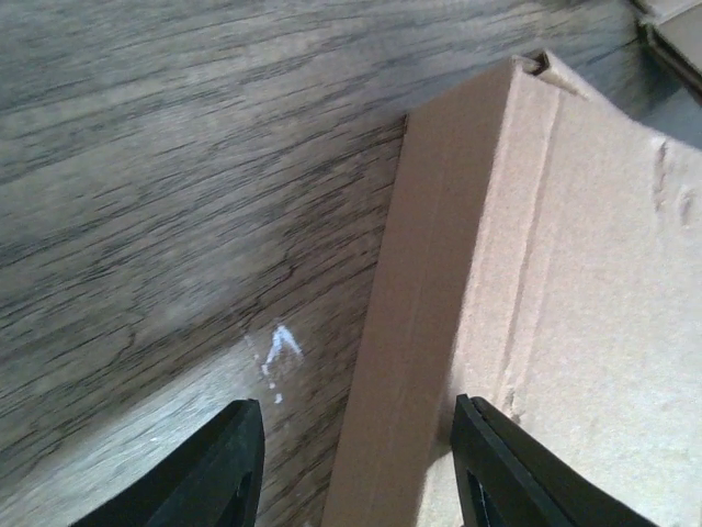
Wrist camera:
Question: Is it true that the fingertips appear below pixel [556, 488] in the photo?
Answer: No

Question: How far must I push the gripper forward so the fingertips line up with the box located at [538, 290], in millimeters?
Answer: 20 mm

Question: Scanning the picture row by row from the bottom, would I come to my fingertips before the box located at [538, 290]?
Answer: Yes

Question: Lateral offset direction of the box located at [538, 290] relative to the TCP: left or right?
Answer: Right

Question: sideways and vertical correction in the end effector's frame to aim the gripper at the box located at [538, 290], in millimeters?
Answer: 44 mm to the right and 23 mm up

